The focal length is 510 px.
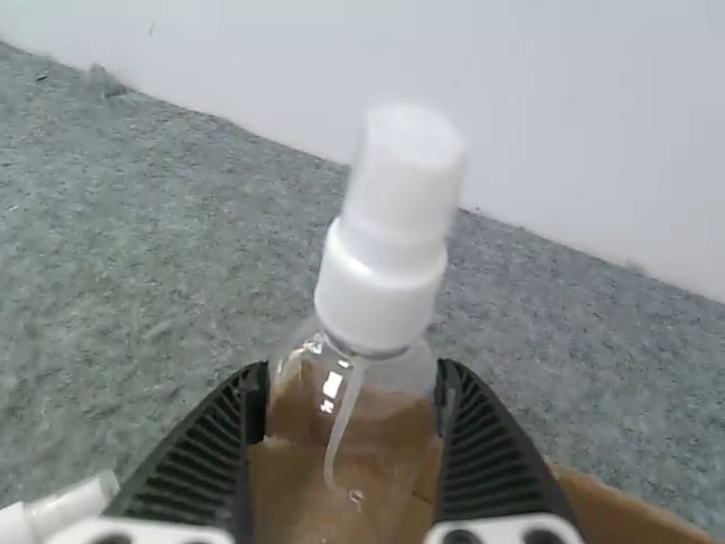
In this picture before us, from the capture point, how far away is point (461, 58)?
281 millimetres

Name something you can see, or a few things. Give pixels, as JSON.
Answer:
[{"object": "clear bottle", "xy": [340, 397]}]

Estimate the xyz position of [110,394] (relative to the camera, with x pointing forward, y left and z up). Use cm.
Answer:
(20.5, 10.5, -4.8)

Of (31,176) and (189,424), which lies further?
(31,176)

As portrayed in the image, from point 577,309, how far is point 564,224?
63 mm

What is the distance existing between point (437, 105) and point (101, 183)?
201 millimetres

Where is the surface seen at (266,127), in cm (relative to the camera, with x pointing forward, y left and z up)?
(36.2, 7.5, 10.3)

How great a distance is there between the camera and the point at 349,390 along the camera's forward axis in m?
0.120

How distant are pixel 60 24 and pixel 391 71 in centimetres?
27.1

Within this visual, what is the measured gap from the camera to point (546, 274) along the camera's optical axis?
285mm

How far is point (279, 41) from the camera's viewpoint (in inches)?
12.70

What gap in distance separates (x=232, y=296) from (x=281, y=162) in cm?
12.0

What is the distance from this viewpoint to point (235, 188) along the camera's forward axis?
30.9cm

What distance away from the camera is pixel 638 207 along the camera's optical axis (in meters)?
0.285

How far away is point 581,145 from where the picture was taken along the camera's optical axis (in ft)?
0.915

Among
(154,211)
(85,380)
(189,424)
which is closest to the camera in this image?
(189,424)

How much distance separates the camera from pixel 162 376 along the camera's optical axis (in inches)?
8.39

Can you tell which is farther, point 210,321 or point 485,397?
point 210,321
